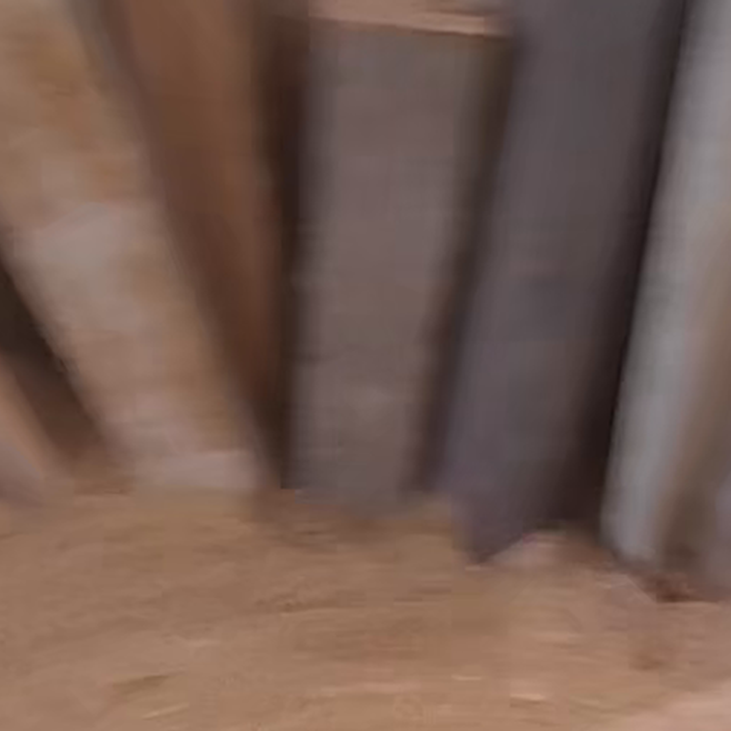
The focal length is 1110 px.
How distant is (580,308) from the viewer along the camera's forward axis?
1057 mm

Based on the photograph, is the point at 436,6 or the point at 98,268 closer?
the point at 436,6

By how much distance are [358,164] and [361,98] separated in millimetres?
55

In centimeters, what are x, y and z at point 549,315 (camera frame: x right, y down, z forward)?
(17.3, -4.4, 105.4)

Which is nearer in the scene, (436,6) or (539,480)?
(436,6)

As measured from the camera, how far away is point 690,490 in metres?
1.188

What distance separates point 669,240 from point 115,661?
679 mm

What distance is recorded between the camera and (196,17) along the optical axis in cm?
92.4

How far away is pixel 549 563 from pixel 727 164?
1.512 ft

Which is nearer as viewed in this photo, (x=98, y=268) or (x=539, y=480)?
(x=98, y=268)

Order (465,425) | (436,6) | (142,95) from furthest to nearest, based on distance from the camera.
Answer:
(465,425)
(142,95)
(436,6)

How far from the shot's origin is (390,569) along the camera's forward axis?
3.877 ft

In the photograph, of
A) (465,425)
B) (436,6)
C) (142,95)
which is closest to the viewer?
(436,6)

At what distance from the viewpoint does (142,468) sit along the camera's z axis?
1.143m

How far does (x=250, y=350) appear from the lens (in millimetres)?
1118

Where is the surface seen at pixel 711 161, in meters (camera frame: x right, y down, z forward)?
(0.296, -0.171, 0.979)

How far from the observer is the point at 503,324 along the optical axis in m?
1.036

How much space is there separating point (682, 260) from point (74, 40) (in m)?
0.552

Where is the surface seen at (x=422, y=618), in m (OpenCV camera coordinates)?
(0.062, 0.272, 1.170)

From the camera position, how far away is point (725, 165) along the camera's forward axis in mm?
982

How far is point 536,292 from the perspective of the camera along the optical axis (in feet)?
3.365

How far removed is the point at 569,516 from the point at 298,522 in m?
0.298

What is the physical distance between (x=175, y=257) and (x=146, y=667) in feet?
1.356
